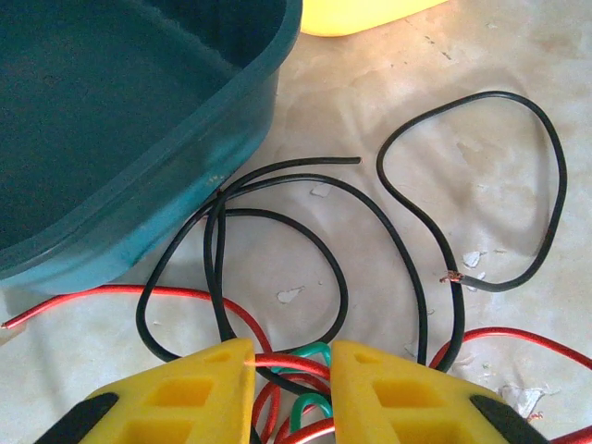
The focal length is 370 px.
[request] Which way across the photo must the teal bin at [136, 102] be dragged so that it reaches the yellow bin at [326, 18]? Answer right or left.
[reply] Right.
[request] Would going 20 cm forward take the gripper's fingertips beyond the yellow bin at [326, 18]? (Y/N)
[reply] Y.
[request] In the camera frame, which vertical direction should the end effector take to move away from the teal bin at [136, 102]: up or down?
[reply] Down.
[request] On screen, must the yellow bin at [326, 18] move down or up to reach the teal bin at [136, 102]?
[reply] Down.
[request] Assess: does a 6 cm forward motion of the gripper take the fingertips past the teal bin at [136, 102]? (Y/N)
[reply] N.
